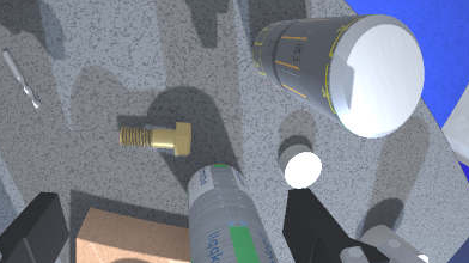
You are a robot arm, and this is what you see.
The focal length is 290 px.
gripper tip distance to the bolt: 111 mm
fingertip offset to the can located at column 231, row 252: right: 29 mm, then down: 36 mm, then forward: 16 mm
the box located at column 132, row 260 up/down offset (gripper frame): down: 103 mm
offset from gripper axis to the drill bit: left: 138 mm, then up: 48 mm
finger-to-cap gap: 156 mm
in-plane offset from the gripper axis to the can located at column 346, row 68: right: 66 mm, then up: 62 mm
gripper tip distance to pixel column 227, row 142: 138 mm
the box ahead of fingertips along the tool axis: 81 mm
